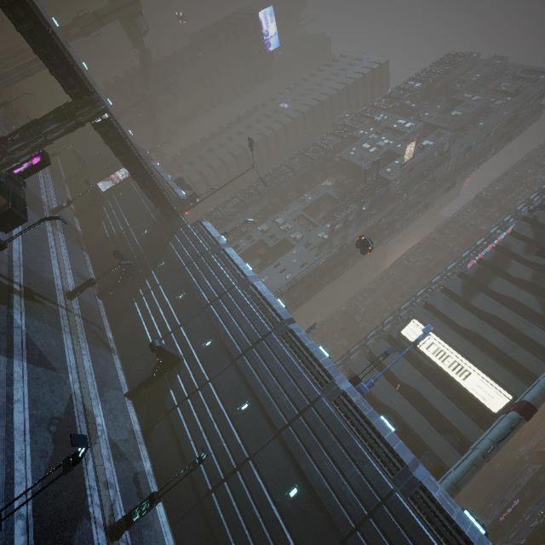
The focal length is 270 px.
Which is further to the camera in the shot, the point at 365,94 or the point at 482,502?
the point at 365,94

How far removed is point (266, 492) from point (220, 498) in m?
2.92

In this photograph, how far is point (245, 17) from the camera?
2987 inches

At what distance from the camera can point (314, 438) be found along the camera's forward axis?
17.0m

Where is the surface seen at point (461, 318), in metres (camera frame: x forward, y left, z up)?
(29.73, -20.58, -5.06)

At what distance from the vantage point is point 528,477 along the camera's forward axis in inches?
1480

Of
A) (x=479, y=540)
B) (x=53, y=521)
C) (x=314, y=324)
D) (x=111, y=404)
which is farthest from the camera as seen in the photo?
(x=314, y=324)

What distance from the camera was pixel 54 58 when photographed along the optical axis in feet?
65.9

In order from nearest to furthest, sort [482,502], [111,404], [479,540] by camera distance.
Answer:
[479,540]
[111,404]
[482,502]

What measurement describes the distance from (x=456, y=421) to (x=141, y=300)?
3182 cm

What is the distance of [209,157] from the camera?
6775 cm

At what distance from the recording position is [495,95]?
5378 centimetres

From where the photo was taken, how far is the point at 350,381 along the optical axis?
68.2 ft

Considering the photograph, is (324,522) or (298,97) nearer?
(324,522)

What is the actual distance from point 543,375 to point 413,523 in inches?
556

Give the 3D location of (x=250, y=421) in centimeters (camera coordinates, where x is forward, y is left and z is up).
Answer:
(1861, 148, -1015)

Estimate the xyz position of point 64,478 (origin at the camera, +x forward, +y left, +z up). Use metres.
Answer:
(12.63, 9.65, -9.53)

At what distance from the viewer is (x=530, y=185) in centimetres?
6750

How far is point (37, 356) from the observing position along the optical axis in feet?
52.5

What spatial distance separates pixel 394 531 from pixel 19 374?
2089 cm

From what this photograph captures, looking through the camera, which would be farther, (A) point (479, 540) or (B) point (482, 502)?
(B) point (482, 502)

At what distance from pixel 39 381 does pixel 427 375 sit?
3250cm

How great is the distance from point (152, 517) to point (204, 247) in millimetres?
21475
